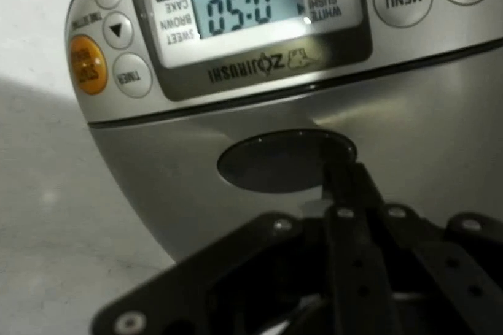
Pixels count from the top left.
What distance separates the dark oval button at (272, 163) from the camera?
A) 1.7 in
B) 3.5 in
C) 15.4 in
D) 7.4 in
D) 7.4 in
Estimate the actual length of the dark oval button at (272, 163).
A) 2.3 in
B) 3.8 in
A) 2.3 in
